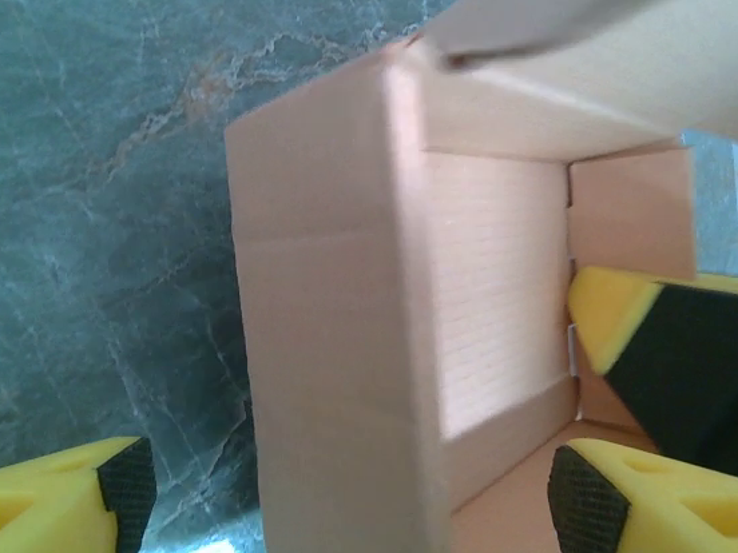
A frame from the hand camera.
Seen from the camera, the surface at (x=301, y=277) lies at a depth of 8.6 cm.
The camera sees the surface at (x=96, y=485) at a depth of 7.5 cm.
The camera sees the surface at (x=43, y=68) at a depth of 9.6 cm.
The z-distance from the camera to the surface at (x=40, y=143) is 9.6 cm.
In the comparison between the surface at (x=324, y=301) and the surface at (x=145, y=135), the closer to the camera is the surface at (x=324, y=301).
